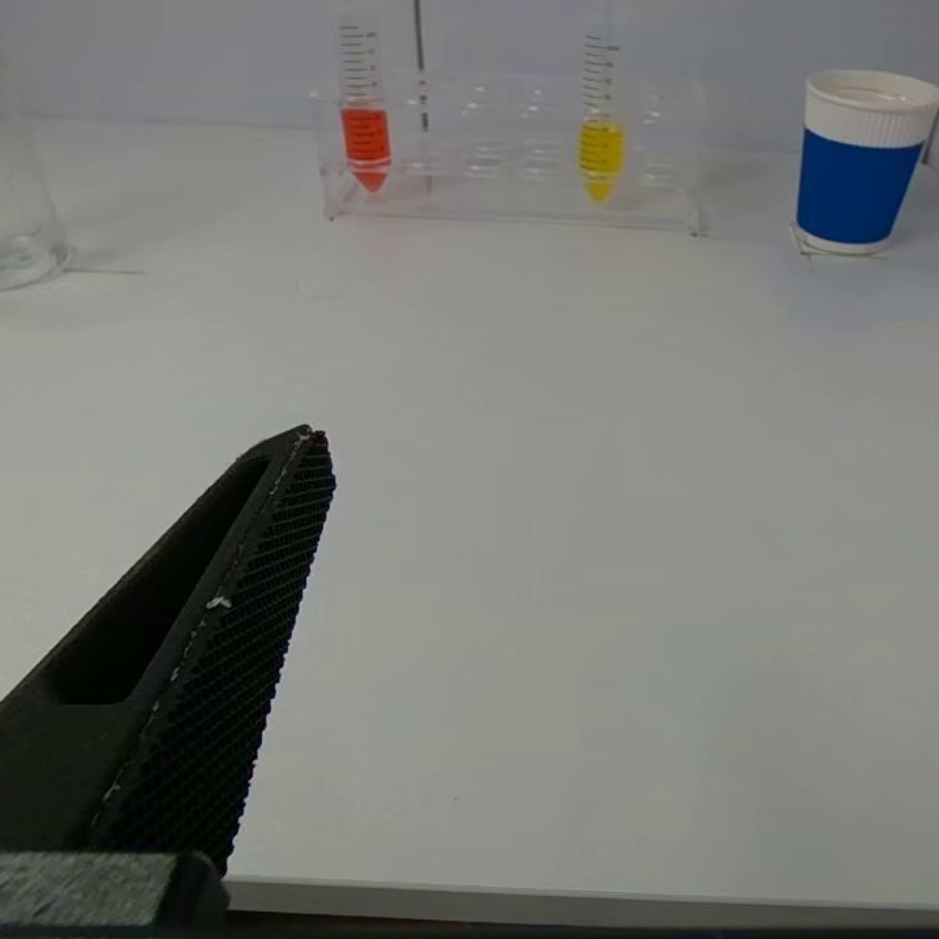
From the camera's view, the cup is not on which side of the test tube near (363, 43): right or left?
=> left
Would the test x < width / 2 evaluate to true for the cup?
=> no
